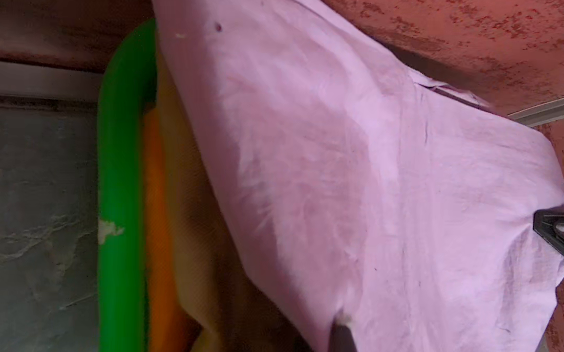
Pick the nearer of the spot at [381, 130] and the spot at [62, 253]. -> the spot at [381, 130]
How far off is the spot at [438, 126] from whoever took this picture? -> approx. 25 cm
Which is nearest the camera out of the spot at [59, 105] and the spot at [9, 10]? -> the spot at [9, 10]
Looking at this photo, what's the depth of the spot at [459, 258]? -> approx. 25 cm
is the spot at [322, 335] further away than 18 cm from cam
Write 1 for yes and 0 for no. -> 0
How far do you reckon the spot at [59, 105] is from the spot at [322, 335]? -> approx. 24 cm
